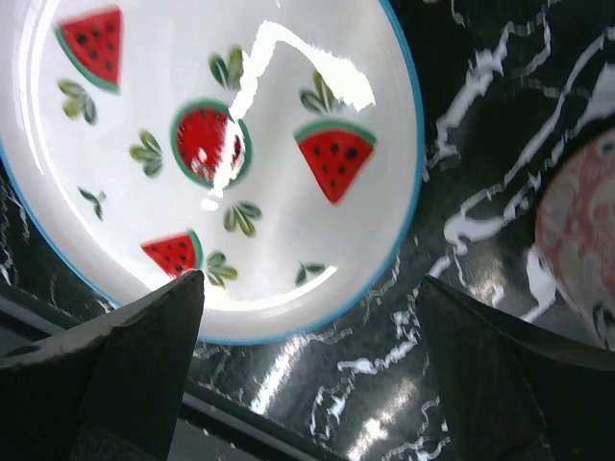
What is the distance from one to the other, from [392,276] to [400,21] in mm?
116

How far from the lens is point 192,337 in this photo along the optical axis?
13.7 centimetres

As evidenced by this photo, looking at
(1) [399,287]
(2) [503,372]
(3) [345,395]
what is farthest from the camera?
(3) [345,395]

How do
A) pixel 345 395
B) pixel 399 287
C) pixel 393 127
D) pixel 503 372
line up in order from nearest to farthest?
pixel 503 372 < pixel 393 127 < pixel 399 287 < pixel 345 395

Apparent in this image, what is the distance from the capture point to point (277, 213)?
0.185 m

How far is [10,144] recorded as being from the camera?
0.189 meters

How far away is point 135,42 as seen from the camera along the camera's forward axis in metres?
0.167

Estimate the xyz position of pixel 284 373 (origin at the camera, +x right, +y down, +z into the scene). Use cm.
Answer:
(-1.7, 8.7, 23.7)

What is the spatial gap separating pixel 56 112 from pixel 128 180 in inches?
1.85

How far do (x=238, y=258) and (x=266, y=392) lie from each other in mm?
103

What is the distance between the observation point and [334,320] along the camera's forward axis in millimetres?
213

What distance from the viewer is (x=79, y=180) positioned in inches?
7.89

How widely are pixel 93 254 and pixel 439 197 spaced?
0.190 metres

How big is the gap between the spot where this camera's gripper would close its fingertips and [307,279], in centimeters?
4.3

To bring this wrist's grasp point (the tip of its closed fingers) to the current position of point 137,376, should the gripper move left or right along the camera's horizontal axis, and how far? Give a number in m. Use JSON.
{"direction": "left", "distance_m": 0.042}

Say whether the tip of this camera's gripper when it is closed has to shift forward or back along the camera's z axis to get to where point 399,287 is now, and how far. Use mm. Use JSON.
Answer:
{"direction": "forward", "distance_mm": 48}

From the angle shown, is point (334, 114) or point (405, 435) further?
point (405, 435)

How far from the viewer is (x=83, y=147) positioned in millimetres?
193

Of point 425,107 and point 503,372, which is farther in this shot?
point 425,107

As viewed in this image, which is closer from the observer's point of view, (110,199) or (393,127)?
(393,127)

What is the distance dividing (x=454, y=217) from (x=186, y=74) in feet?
0.457

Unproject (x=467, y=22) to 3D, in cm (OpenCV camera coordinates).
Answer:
(6.1, -8.3, 14.6)

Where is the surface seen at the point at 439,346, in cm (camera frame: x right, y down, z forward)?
(4.2, 3.6, 12.2)

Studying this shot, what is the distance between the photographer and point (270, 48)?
0.157m

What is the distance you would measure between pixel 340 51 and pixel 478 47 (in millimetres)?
55

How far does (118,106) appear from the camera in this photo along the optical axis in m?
0.181

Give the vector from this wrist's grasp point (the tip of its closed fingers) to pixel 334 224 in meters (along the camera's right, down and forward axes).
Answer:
(0.013, -0.024, 0.030)
